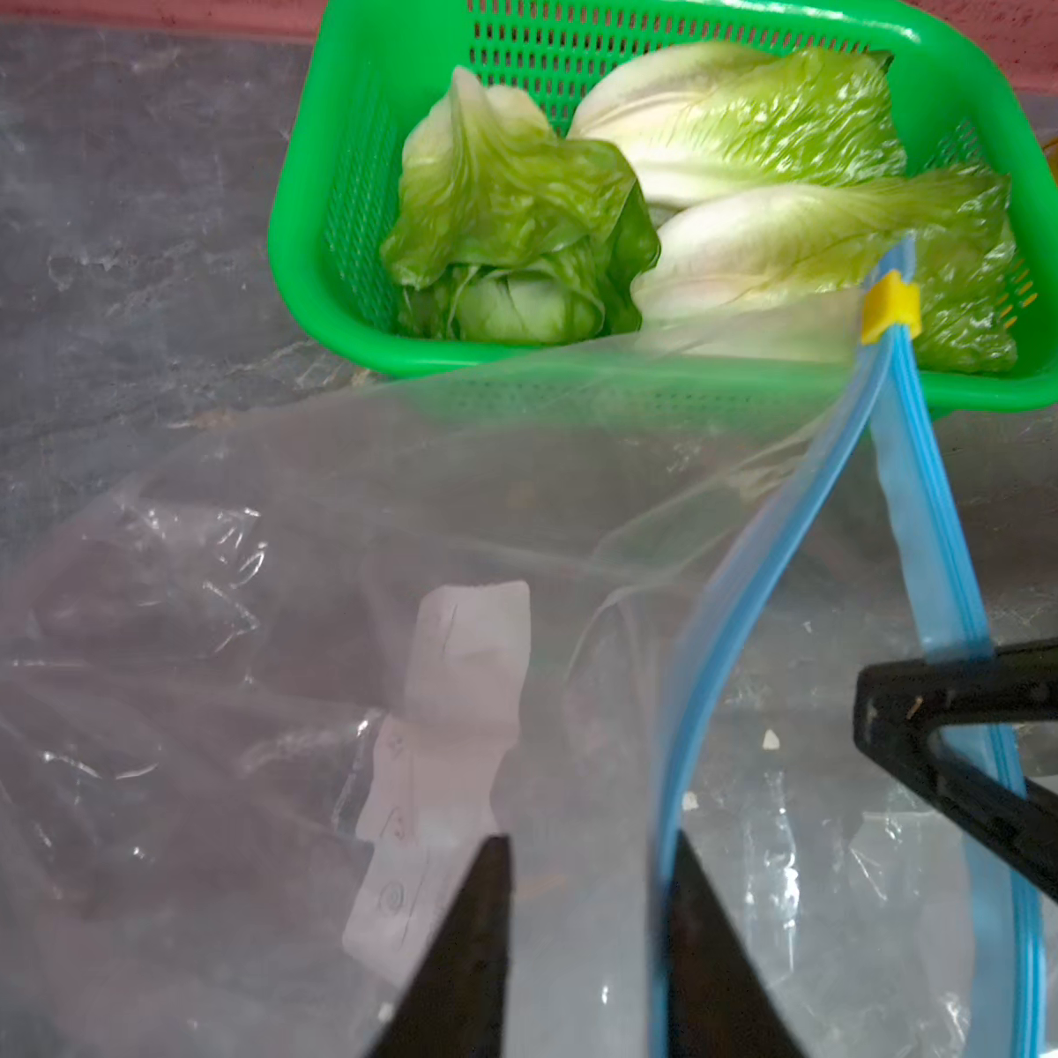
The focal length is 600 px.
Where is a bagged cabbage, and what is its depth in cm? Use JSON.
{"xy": [521, 244], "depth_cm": 24.2}
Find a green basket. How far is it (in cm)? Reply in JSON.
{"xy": [391, 46], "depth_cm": 32.9}
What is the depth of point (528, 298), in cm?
27.0
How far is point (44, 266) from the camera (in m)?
0.339
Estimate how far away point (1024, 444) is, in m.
0.367
